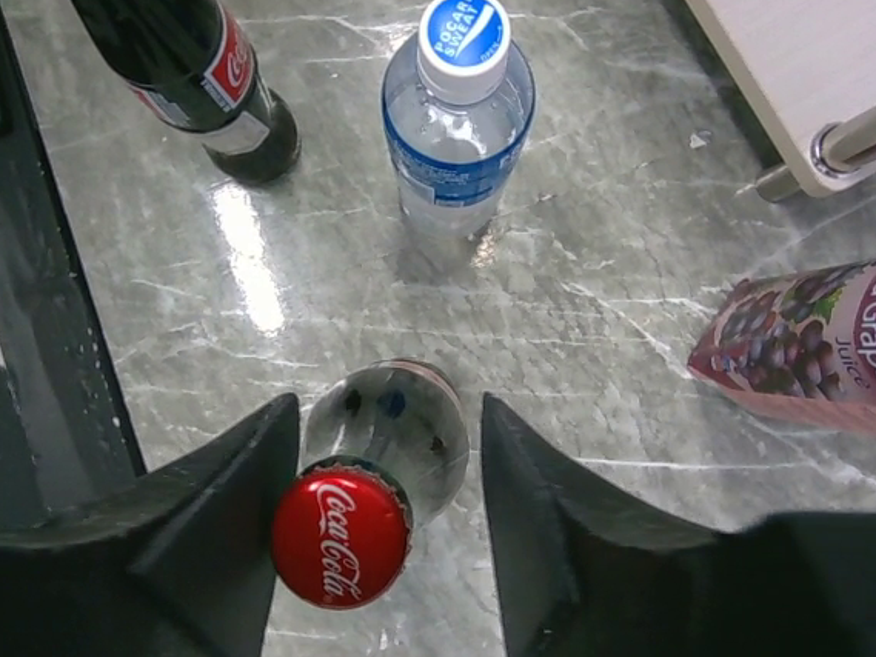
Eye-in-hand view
**Question:** If the Pocari Sweat bottle at (456, 82) and the cola bottle at (156, 22) were packed into a tray keeping their left-to-right order from the photo, which end would the cola bottle at (156, 22) go in, right or left?
A: right
B: left
**Answer:** B

**Question:** Which way, right or left, would the cola bottle at (156, 22) travel in the picture if someone kicked it straight away from the Pocari Sweat bottle at (456, 82)?
A: right
B: left
**Answer:** B

